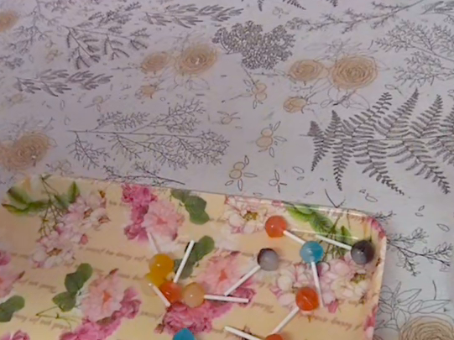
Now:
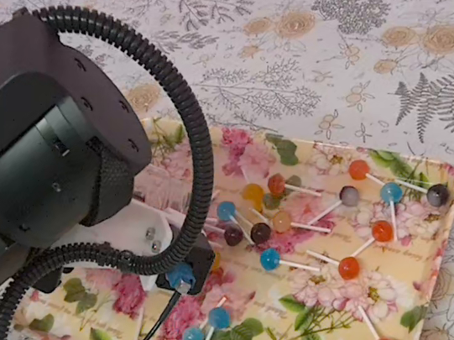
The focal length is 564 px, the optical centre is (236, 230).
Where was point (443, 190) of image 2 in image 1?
[368, 246]
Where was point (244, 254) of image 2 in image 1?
[155, 337]
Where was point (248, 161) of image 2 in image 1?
[154, 221]
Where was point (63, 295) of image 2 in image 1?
out of view
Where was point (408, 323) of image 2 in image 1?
out of view
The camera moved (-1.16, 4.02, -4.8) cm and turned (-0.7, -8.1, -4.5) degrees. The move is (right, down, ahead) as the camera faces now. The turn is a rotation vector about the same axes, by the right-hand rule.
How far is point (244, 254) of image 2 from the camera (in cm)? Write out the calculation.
Same point in image 1: (155, 337)
Lens distortion: small, but non-square pixels can throw off triangulation
Depth by eye ~ 41.5 cm
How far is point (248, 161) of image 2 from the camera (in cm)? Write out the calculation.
Same point in image 1: (154, 221)
Lens distortion: small, but non-square pixels can throw off triangulation
Depth by eye ~ 47.0 cm
